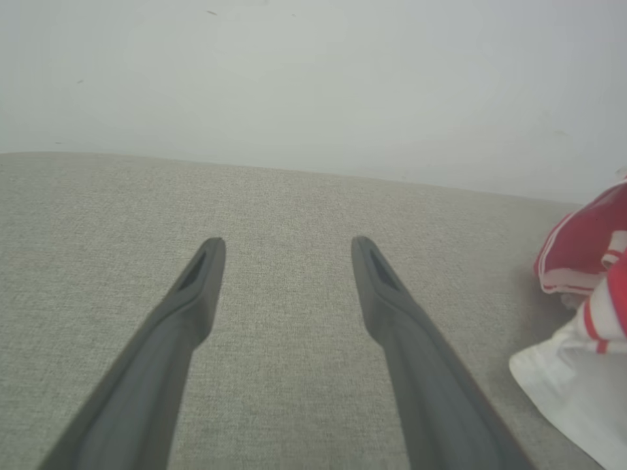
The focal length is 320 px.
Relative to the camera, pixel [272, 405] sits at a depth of 17 cm.
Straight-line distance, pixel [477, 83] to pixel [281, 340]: 55 cm.
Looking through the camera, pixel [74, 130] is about 51 cm away.
